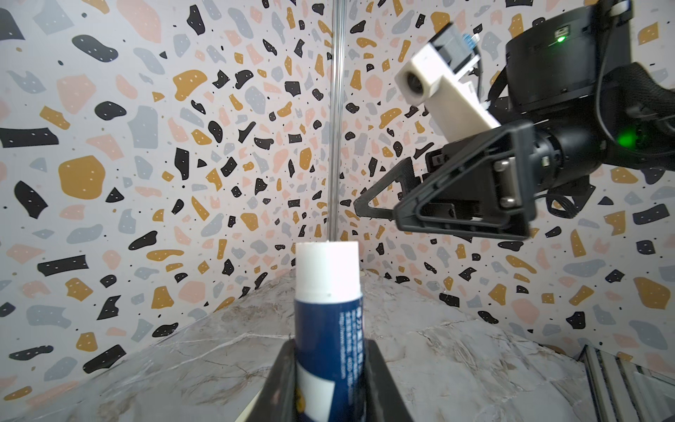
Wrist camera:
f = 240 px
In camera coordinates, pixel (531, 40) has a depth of 7.3 in.
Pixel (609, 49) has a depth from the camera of 6.7 in.
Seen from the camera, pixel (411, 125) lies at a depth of 26.6 in.
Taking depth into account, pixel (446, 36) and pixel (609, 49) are 4.6 in apart.
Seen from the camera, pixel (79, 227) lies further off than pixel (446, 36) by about 8.6 in.
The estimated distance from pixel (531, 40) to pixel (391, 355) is 19.6 in.
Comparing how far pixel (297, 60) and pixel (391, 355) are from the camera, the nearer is pixel (391, 355).
